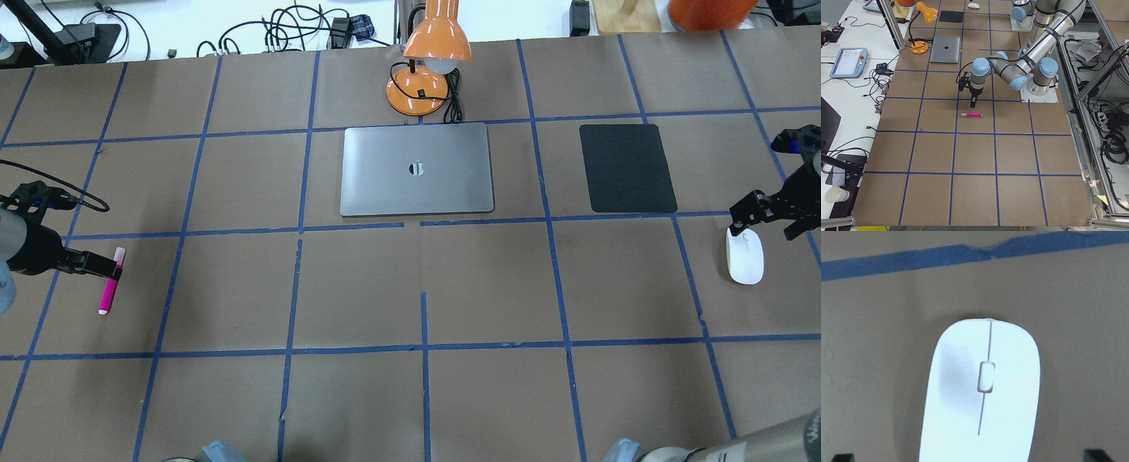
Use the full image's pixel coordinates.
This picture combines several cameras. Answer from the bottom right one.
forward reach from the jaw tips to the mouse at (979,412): 1.4 inches
